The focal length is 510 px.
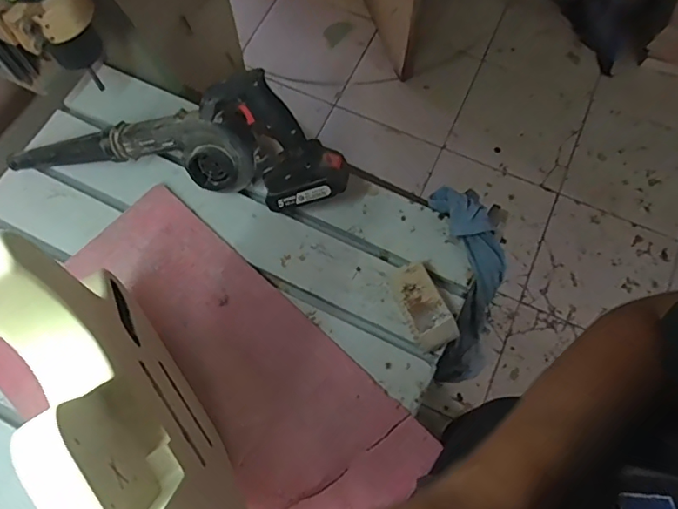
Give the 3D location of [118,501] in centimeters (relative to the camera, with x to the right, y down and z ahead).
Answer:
(-11.2, 12.6, 25.5)

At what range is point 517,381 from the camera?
1.43 m

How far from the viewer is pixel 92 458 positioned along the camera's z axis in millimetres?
255

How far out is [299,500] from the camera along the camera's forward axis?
0.59m

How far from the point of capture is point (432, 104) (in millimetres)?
1723

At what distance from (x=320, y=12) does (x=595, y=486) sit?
198.2cm

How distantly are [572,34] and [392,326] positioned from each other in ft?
5.09

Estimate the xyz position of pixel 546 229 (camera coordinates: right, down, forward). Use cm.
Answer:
(63.4, -7.5, 155.8)

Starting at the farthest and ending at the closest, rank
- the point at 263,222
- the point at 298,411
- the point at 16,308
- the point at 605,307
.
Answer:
the point at 605,307 → the point at 263,222 → the point at 298,411 → the point at 16,308

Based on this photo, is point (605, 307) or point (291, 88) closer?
point (605, 307)

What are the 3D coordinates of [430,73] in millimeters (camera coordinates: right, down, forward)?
(312, -616, 1741)

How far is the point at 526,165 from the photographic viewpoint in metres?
1.65

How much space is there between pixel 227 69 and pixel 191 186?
965 millimetres

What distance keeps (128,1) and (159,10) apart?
8.9cm

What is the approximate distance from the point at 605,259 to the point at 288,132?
125.1 cm

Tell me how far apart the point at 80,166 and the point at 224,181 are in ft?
0.74

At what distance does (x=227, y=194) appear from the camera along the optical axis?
0.72 metres

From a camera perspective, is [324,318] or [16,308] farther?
[324,318]

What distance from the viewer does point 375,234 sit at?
733 mm

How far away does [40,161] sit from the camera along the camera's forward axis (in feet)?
2.43

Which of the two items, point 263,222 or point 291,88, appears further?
point 291,88

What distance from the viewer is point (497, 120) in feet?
5.57

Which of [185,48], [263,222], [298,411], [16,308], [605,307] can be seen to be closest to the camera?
[16,308]
